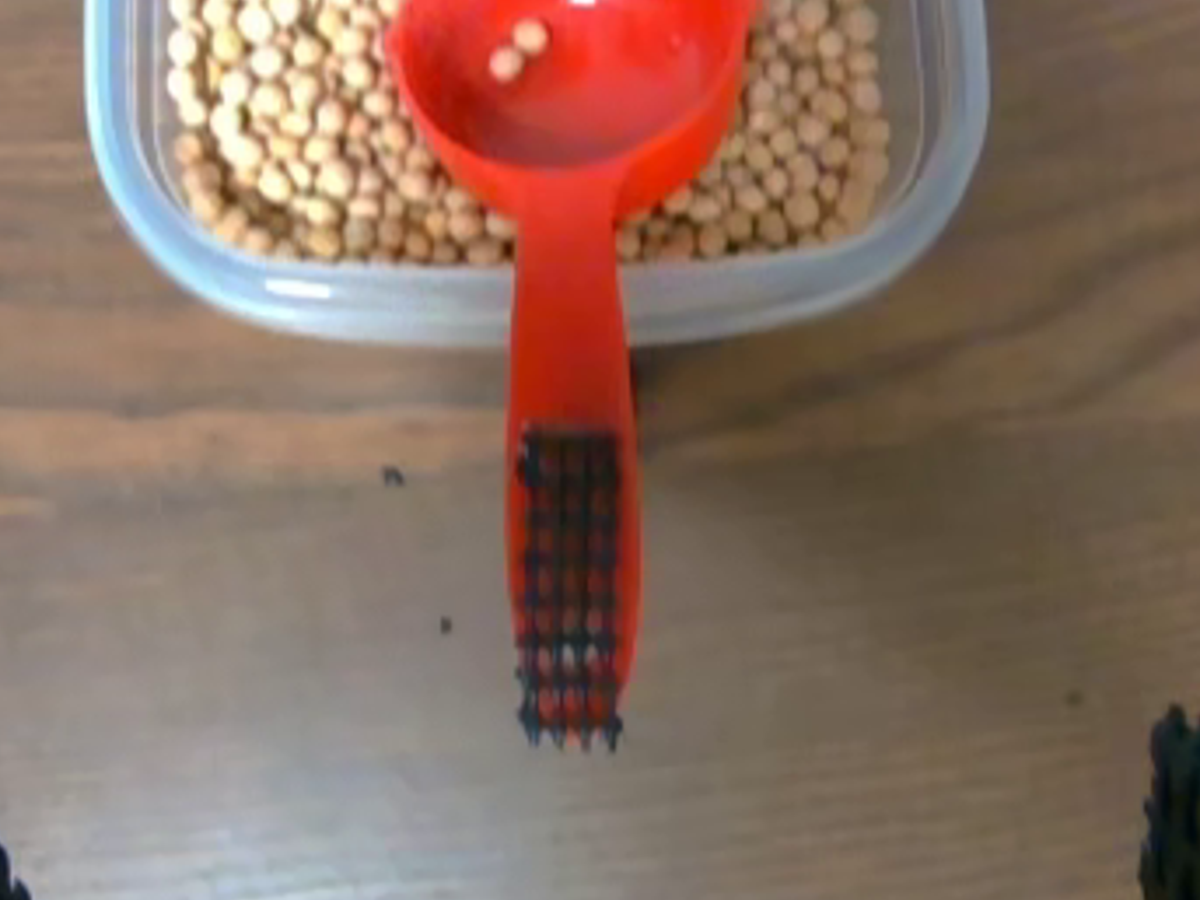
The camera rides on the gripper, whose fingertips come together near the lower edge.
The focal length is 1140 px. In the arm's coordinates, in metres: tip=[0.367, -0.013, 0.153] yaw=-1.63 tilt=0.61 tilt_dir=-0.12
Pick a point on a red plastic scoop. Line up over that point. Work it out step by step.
Red plastic scoop: pixel (568, 299)
Where the gripper would land: (510, 755)
Error right in the image ≈ 0.006 m
Error up in the image ≈ 0.079 m
Image right, in the arm's axes = (cos(yaw), sin(yaw)) = (cos(-1.63), sin(-1.63)) = (-0.059, -0.998)
Image up, in the arm's axes = (-sin(yaw), cos(yaw)) = (0.998, -0.059)
Move = error right * image right + error up * image up = 0.006 * (-0.059, -0.998) + 0.079 * (0.998, -0.059) = (0.078, -0.011) m
New position = tip + move = (0.367, -0.013) + (0.078, -0.011) = (0.445, -0.024) m
Length of the move = sqrt(0.078^2 + (-0.011)^2) = 0.079 m
Lined up before moving (within 0.02 m)? 0.079 >= 0.02, so no
